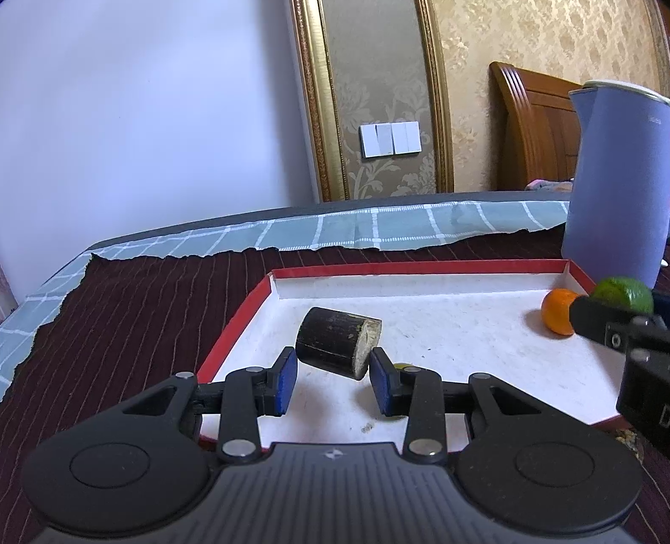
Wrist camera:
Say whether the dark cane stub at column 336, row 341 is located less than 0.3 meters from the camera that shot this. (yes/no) yes
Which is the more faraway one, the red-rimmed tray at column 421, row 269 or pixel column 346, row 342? the red-rimmed tray at column 421, row 269
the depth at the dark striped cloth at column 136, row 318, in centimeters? ~33.4 centimeters
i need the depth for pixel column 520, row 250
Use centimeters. ~36.5 centimeters
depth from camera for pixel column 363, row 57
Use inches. ~27.8 inches
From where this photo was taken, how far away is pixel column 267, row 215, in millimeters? ~621 millimeters
